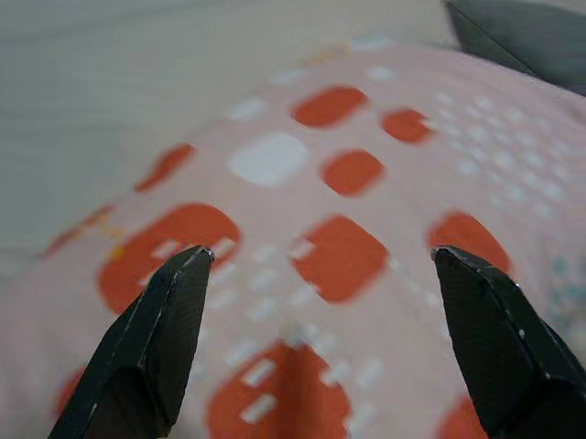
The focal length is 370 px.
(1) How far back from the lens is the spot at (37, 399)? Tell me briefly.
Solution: About 20.0 cm from the camera.
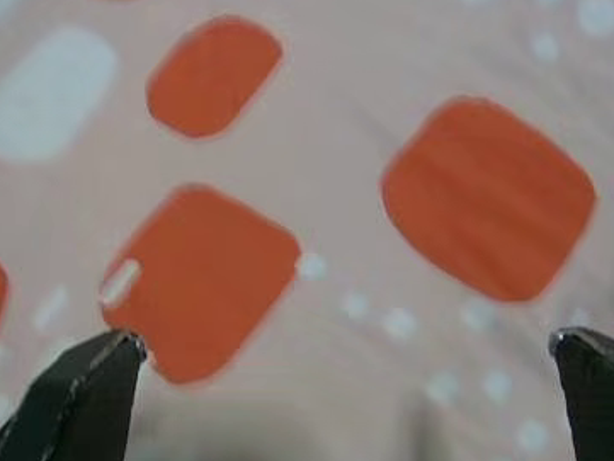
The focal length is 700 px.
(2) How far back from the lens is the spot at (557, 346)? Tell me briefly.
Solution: About 10.9 cm from the camera.
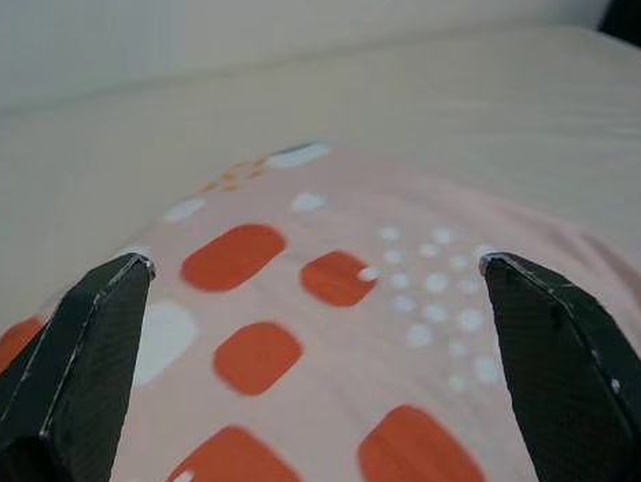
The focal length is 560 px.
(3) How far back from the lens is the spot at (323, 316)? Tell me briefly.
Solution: About 31.8 cm from the camera.
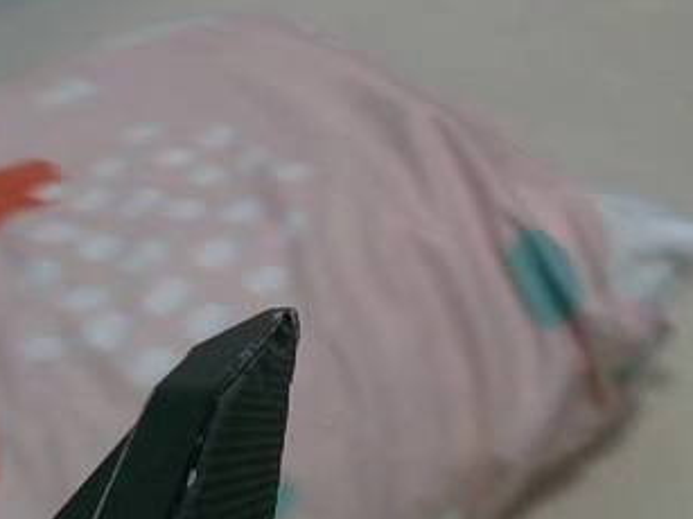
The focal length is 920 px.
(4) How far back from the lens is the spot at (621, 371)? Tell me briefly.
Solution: About 33.3 cm from the camera.
